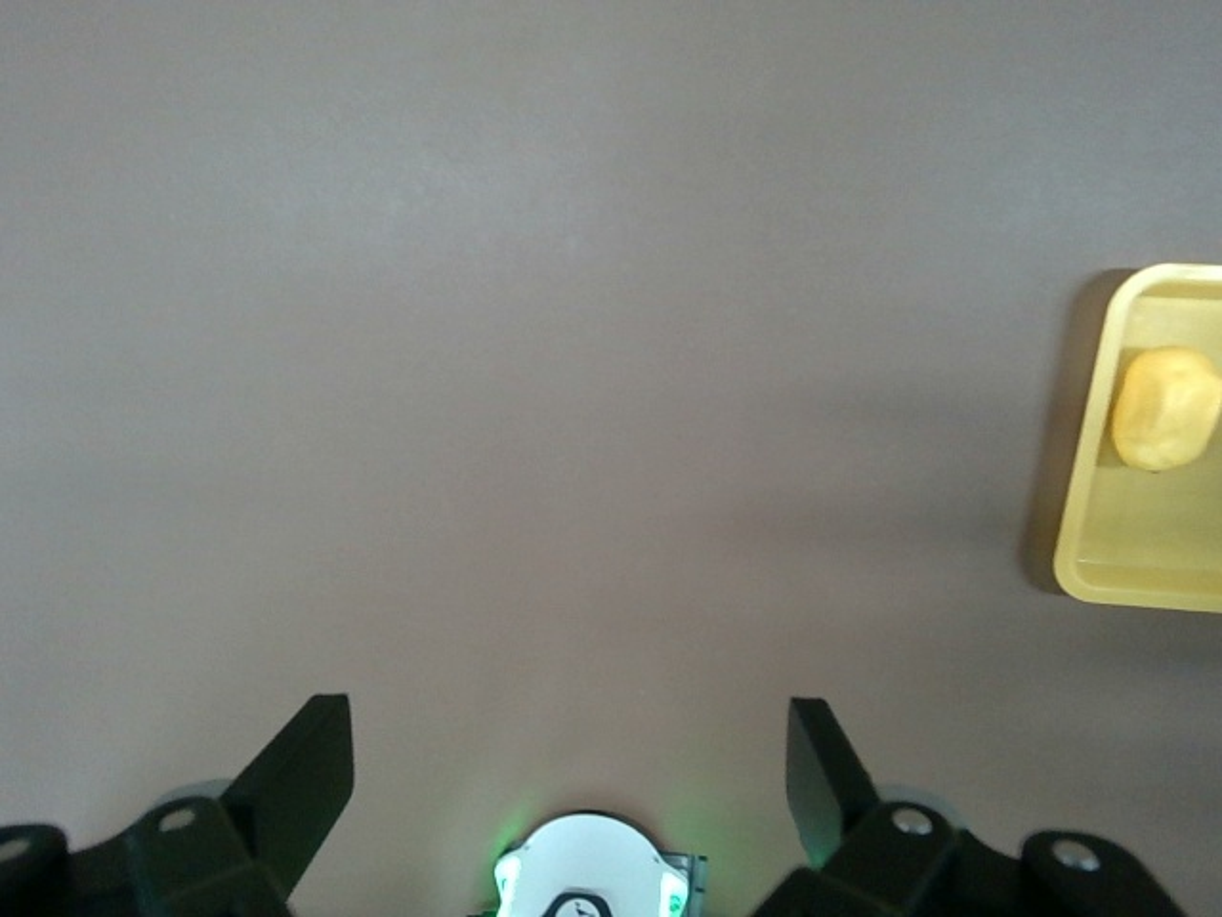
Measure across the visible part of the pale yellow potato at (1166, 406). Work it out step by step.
Actual size ≈ 8.7 cm
Endpoints: (1166, 348), (1166, 469)
Apparent size = 469 - 348 = 121 px
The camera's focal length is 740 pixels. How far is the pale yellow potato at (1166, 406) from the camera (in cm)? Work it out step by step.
Depth = focal length × actual size / apparent size = 740 × 8.7 / 121 = 53.2 cm
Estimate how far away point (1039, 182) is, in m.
0.533
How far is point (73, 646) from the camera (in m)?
0.721
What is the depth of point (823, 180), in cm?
54.7
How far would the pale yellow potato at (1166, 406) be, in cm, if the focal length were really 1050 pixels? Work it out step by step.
Depth = focal length × actual size / apparent size = 1050 × 8.7 / 121 = 75.5 cm
